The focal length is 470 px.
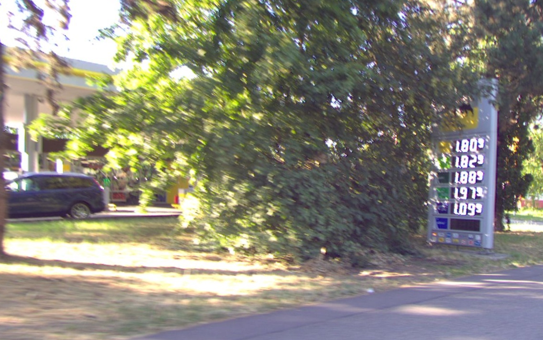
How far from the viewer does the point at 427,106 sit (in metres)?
11.4

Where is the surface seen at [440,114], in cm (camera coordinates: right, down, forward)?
(383, -119, 1071)

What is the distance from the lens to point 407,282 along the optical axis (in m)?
7.52

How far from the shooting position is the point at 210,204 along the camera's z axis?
939 cm

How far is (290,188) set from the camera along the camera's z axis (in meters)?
8.88

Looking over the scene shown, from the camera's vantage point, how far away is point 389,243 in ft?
36.7

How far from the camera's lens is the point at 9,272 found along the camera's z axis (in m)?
7.27

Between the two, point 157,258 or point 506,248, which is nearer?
point 157,258

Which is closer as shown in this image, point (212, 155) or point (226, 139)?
point (226, 139)

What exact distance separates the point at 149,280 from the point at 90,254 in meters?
2.44

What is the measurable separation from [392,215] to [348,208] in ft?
6.66

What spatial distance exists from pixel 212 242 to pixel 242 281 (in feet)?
13.0

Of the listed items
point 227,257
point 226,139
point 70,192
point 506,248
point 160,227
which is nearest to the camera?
point 226,139

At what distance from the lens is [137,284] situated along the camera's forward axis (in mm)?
6874

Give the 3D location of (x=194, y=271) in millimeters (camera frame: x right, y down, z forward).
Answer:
(-1314, 1684, 8110)

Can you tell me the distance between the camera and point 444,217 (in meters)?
12.3

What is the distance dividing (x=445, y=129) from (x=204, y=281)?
812 cm

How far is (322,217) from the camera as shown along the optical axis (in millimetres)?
9395

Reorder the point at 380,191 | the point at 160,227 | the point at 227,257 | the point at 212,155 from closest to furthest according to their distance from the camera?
1. the point at 212,155
2. the point at 227,257
3. the point at 380,191
4. the point at 160,227

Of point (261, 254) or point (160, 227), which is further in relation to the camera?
point (160, 227)

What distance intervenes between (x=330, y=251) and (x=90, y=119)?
542 cm

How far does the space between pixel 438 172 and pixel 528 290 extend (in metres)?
5.72

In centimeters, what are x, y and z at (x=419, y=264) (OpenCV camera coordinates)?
(304, 185, 950)
